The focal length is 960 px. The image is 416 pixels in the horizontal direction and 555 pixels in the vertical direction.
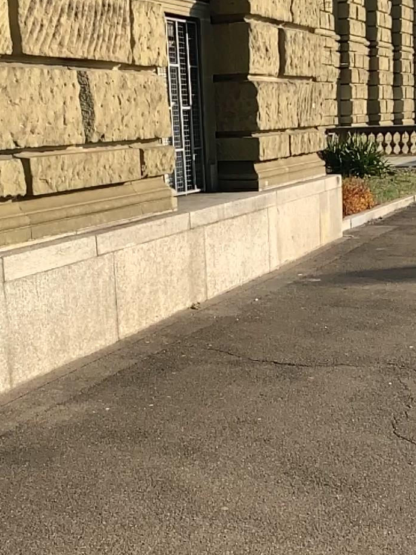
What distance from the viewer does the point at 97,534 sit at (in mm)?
3399

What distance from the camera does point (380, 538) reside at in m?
3.31

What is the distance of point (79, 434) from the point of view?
445 centimetres

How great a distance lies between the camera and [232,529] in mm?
3416
